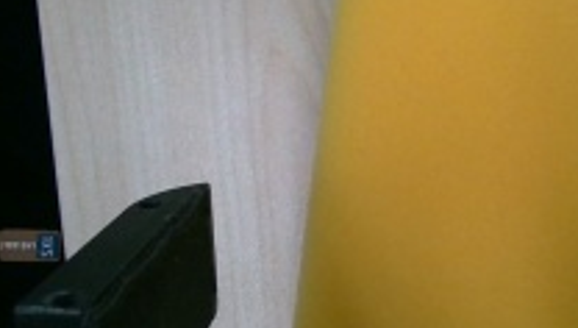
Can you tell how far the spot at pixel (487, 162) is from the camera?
around 119mm

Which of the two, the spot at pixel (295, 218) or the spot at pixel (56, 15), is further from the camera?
the spot at pixel (56, 15)

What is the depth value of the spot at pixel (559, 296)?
around 110mm

